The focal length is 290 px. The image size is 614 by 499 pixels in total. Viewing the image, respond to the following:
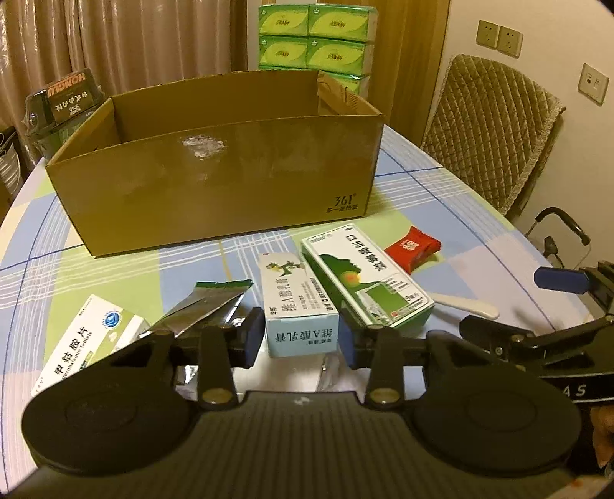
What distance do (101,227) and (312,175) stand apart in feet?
0.732

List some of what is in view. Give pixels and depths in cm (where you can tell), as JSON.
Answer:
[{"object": "red packet", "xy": [413, 248], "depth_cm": 26.4}, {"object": "silver foil pouch", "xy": [207, 303]}, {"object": "open cardboard box", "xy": [215, 169], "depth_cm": 23.6}, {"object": "light blue ointment carton", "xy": [297, 307], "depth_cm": 13.4}, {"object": "white tablet box", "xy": [85, 346], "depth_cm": 16.9}]

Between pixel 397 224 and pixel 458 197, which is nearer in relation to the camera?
pixel 397 224

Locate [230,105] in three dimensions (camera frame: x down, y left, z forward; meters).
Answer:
(-0.206, 0.106, 0.381)

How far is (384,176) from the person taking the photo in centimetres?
39.7

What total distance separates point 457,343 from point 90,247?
335 millimetres

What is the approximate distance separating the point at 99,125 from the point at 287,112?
27.9 centimetres

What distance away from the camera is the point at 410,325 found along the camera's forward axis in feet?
0.615

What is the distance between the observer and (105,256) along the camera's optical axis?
27.1cm

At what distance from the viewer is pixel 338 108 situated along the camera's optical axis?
33.4 centimetres

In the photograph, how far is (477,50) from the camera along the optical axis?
61.6 centimetres

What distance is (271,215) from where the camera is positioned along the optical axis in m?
0.293

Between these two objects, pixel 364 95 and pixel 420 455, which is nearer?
pixel 420 455

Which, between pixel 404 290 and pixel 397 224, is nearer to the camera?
pixel 404 290

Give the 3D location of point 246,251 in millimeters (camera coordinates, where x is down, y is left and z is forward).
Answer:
(7, 55, 287)

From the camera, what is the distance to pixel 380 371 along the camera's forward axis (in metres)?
0.071

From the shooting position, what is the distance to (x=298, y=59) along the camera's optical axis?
0.551m

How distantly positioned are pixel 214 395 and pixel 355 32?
0.632 m
